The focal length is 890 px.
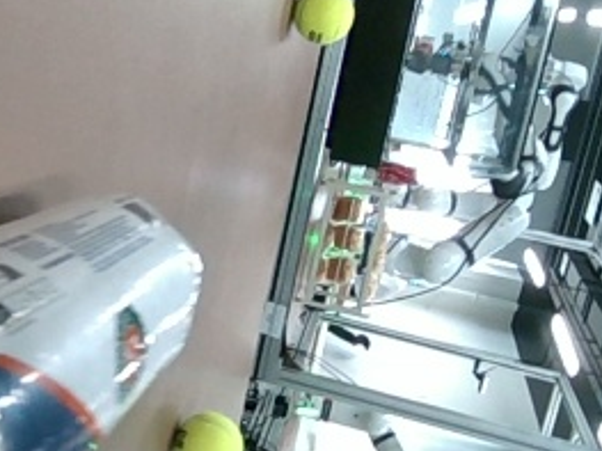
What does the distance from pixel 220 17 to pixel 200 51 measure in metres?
0.055

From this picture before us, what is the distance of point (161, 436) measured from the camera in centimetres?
77.1

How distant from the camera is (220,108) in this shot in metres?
0.708

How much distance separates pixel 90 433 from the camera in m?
0.218

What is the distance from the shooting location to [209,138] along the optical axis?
680mm

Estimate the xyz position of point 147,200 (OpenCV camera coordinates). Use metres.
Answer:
(-0.093, -0.015, 0.529)

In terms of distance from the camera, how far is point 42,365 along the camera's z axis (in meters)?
0.197

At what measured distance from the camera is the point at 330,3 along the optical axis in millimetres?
1019

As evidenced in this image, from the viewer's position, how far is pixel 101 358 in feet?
0.748

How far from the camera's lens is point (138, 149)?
0.484 metres

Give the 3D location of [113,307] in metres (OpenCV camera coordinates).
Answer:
(-0.053, 0.023, 0.245)

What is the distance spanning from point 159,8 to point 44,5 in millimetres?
158

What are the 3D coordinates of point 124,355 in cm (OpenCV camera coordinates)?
(-4.9, 3.7, 24.6)

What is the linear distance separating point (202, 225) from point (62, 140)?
1.261 ft

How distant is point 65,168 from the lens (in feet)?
1.210
